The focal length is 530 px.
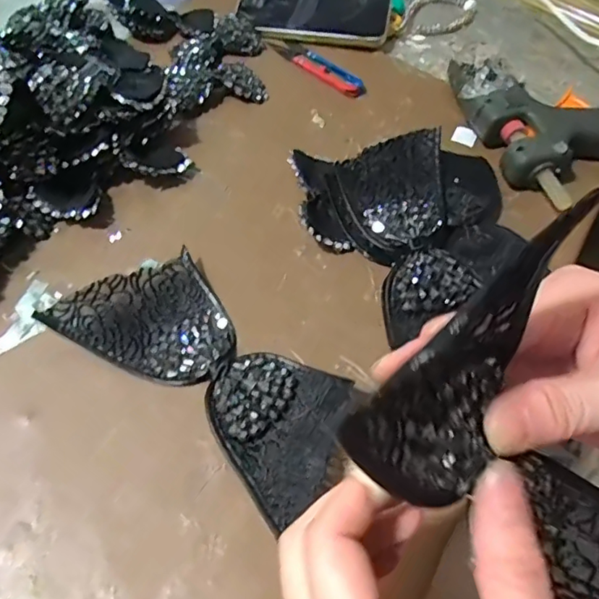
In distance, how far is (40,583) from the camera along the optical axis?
0.914 feet

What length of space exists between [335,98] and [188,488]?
0.369 metres

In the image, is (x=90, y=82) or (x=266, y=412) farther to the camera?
(x=90, y=82)

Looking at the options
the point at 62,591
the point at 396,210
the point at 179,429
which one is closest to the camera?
the point at 62,591

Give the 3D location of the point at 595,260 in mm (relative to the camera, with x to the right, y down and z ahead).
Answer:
(630, -82, 1135)

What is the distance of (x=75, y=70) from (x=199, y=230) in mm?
151

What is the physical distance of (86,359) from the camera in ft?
1.123

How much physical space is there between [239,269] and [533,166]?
9.91 inches

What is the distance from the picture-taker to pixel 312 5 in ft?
1.983

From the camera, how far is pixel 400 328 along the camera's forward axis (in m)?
0.362

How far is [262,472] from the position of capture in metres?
0.309

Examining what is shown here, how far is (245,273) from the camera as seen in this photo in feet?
1.293

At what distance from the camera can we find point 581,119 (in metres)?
0.461

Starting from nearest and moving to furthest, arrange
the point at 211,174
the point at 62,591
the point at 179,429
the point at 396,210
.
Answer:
the point at 62,591 < the point at 179,429 < the point at 396,210 < the point at 211,174

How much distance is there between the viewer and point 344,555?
0.170 m

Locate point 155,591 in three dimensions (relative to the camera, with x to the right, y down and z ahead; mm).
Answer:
(-75, 152, 278)

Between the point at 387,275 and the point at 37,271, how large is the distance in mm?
251

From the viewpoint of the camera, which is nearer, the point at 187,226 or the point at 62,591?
the point at 62,591

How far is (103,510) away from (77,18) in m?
0.437

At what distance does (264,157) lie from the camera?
456mm

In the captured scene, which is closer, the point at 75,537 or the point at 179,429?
the point at 75,537

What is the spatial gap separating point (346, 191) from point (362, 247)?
4.3 cm

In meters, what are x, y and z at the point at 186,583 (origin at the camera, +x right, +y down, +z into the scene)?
(-0.060, 0.150, 0.282)
